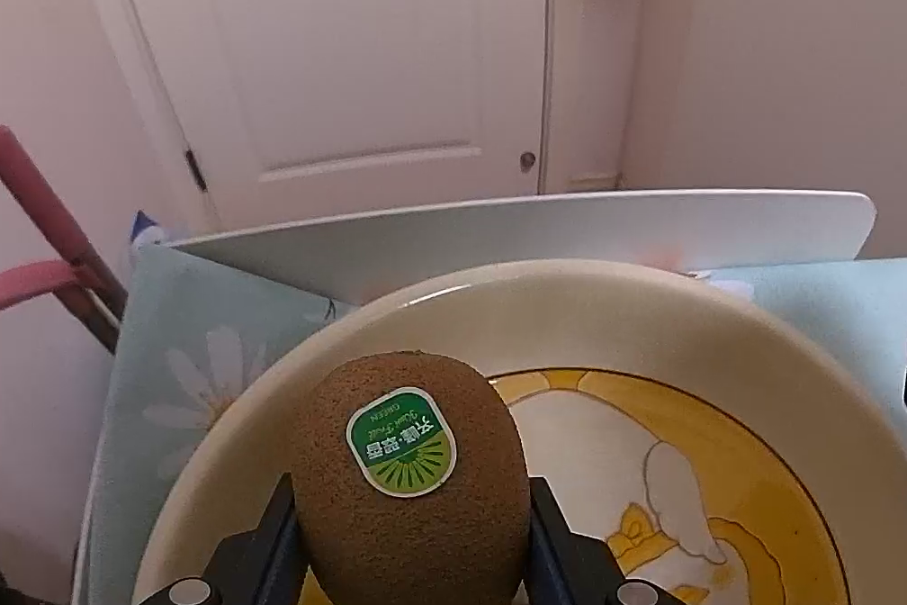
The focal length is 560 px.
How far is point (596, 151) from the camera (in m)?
1.143
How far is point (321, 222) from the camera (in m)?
0.159
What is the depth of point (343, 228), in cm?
16.1
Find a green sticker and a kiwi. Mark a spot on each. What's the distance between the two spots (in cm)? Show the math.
Green sticker: pixel (401, 440), depth ≈ 9.5 cm
Kiwi: pixel (426, 570), depth ≈ 8.7 cm
Gap across the image ≈ 2.1 cm
Depth gap = 9.5 - 8.7 = 0.8 cm
Total distance = sqrt(gap across the image^2 + depth gap^2) = sqrt(2.1^2 + 0.8^2) = 2.2 cm
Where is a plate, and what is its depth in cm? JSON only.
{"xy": [736, 473], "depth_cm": 13.5}
